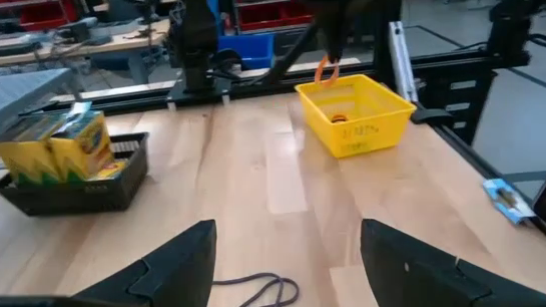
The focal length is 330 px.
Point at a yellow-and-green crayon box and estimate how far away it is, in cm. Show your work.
Pixel: (81, 144)
Opposite edges: (72, 110), (89, 178)
Size in pixels = √((89 − 72)² + (178 − 110)²) = 70 px
True size ≈ 8.1 cm
Depth = focal length × true size / size in pixels = 330 × 8.1 / 70 = 38.2 cm
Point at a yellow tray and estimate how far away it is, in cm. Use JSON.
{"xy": [353, 110], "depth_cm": 52.8}
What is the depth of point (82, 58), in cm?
169.0
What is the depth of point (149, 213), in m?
0.38
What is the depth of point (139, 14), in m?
2.16
